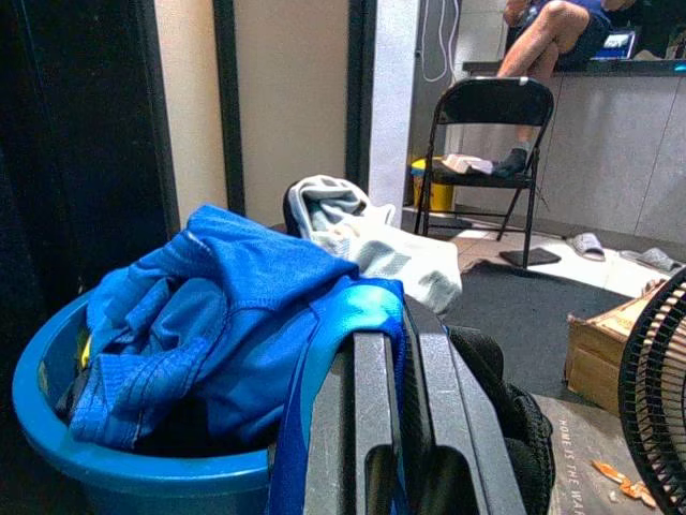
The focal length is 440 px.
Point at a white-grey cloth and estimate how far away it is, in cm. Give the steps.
Pixel: (375, 240)
Edges: (289, 189), (461, 288)
Span in pixels = √((461 − 289)² + (288 − 189)²) = 198 px
True span ≈ 17.1 cm
Depth = focal length × true span / span in pixels = 440 × 17.1 / 198 = 38.0 cm
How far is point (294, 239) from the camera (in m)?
0.316
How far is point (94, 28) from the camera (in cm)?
38.1
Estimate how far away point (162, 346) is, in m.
0.292
